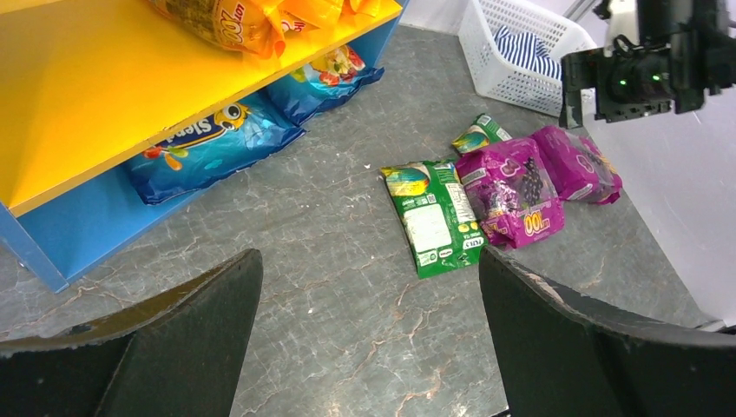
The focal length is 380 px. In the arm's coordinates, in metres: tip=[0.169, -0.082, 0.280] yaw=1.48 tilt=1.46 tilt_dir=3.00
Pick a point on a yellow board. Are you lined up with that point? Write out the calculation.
Yellow board: pixel (114, 78)
Spot straight below the gripper: (266, 369)
Gap right in the image ~ -0.165 m
Gap up in the image ~ 0.182 m
Image right, in the arm's axes = (cos(yaw), sin(yaw)) = (cos(1.48), sin(1.48)) = (0.091, 0.996)
Image up, in the arm's axes = (-sin(yaw), cos(yaw)) = (-0.996, 0.091)
Move = gap right * image right + gap up * image up = -0.165 * (0.091, 0.996) + 0.182 * (-0.996, 0.091) = (-0.196, -0.148) m
Target = tip + move = (0.169, -0.082) + (-0.196, -0.148) = (-0.027, -0.230) m
Distance to move = sqrt((-0.196)**2 + (-0.148)**2) = 0.246 m
Lined up (within 0.02 m)? 0.246 >= 0.02, so no
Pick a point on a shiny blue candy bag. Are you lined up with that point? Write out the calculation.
Shiny blue candy bag: pixel (246, 132)
Spot straight below the gripper: (266, 369)
Gap right in the image ~ -0.063 m
Gap up in the image ~ 0.242 m
Image right, in the arm's axes = (cos(yaw), sin(yaw)) = (cos(1.48), sin(1.48)) = (0.091, 0.996)
Image up, in the arm's axes = (-sin(yaw), cos(yaw)) = (-0.996, 0.091)
Move = gap right * image right + gap up * image up = -0.063 * (0.091, 0.996) + 0.242 * (-0.996, 0.091) = (-0.247, -0.041) m
Target = tip + move = (0.169, -0.082) + (-0.247, -0.041) = (-0.078, -0.123) m
Distance to move = sqrt((-0.247)**2 + (-0.041)**2) = 0.250 m
Lined up (within 0.02 m)? 0.250 >= 0.02, so no
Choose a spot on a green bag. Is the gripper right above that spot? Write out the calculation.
Green bag: pixel (445, 234)
Spot straight below the gripper: (266, 369)
Gap right in the image ~ 0.213 m
Gap up in the image ~ 0.179 m
Image right, in the arm's axes = (cos(yaw), sin(yaw)) = (cos(1.48), sin(1.48)) = (0.091, 0.996)
Image up, in the arm's axes = (-sin(yaw), cos(yaw)) = (-0.996, 0.091)
Move = gap right * image right + gap up * image up = 0.213 * (0.091, 0.996) + 0.179 * (-0.996, 0.091) = (-0.159, 0.228) m
Target = tip + move = (0.169, -0.082) + (-0.159, 0.228) = (0.010, 0.146) m
Distance to move = sqrt((-0.159)**2 + 0.228**2) = 0.278 m
Lined up (within 0.02 m)? 0.278 >= 0.02, so no
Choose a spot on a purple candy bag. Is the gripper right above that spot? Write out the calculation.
Purple candy bag: pixel (502, 171)
Spot straight below the gripper: (266, 369)
Gap right in the image ~ 0.281 m
Gap up in the image ~ 0.265 m
Image right, in the arm's axes = (cos(yaw), sin(yaw)) = (cos(1.48), sin(1.48)) = (0.091, 0.996)
Image up, in the arm's axes = (-sin(yaw), cos(yaw)) = (-0.996, 0.091)
Move = gap right * image right + gap up * image up = 0.281 * (0.091, 0.996) + 0.265 * (-0.996, 0.091) = (-0.238, 0.304) m
Target = tip + move = (0.169, -0.082) + (-0.238, 0.304) = (-0.069, 0.222) m
Distance to move = sqrt((-0.238)**2 + 0.304**2) = 0.386 m
Lined up (within 0.02 m)? 0.386 >= 0.02, so no
